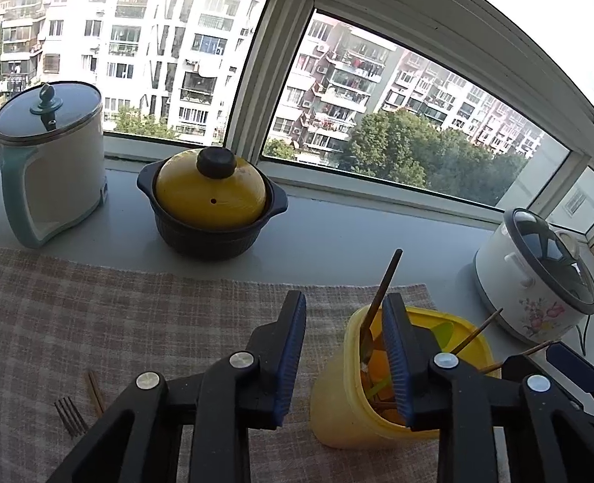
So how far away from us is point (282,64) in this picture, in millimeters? 412
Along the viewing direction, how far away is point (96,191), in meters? 0.375
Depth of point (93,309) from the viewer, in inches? 11.7
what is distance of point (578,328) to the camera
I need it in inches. 20.2
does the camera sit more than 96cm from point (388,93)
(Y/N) N.
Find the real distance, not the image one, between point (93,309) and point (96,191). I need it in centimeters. 17.1
